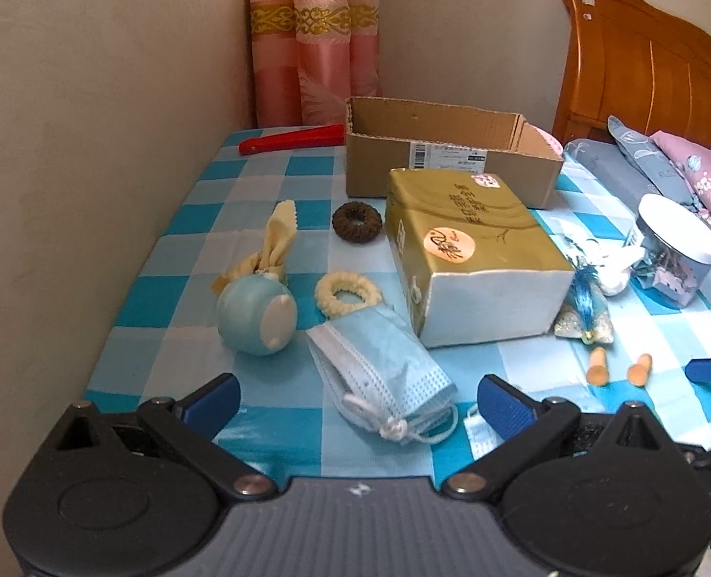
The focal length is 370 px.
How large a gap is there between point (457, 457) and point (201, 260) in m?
0.241

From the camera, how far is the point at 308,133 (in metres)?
0.463

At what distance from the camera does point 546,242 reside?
207 mm

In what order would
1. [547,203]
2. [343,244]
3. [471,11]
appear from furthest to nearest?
[471,11] → [547,203] → [343,244]

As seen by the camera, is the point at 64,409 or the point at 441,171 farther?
the point at 441,171

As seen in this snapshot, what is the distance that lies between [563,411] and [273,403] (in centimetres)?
15.2

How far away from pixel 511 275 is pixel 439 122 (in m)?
0.309

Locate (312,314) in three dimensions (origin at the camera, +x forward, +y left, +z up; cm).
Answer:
(24.2, 2.9, -1.7)

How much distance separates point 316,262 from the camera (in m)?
0.283

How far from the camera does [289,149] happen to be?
45.7 centimetres

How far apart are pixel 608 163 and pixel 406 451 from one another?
1073 millimetres

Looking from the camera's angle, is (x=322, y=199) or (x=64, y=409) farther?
(x=322, y=199)

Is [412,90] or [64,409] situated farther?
[412,90]

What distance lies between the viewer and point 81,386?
185 mm

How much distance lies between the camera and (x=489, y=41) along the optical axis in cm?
95.0

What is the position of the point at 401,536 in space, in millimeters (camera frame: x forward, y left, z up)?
(45, -7, -37)

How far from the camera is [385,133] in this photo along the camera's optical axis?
43.1 centimetres

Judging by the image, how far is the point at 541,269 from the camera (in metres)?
0.189

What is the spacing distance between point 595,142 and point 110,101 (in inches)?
50.89

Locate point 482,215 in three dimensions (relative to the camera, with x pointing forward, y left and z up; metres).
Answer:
(0.224, -0.082, 0.047)

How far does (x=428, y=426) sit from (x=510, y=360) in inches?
3.12

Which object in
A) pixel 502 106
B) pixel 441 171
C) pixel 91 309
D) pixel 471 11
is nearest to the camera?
pixel 91 309

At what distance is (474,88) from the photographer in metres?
1.069
